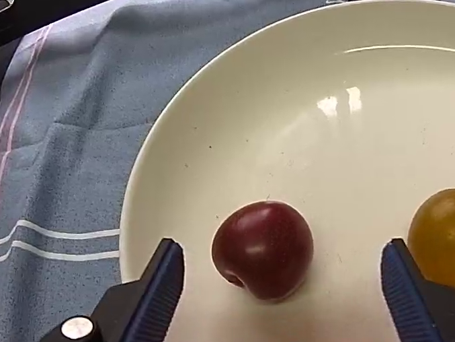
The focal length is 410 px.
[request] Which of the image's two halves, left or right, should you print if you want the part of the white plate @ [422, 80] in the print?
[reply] Right.
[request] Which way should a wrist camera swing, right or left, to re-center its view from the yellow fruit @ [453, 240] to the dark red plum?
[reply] Left.
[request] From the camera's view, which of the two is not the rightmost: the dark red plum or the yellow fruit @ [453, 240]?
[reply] The dark red plum.
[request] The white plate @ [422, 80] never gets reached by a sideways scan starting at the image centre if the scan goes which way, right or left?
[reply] Left.
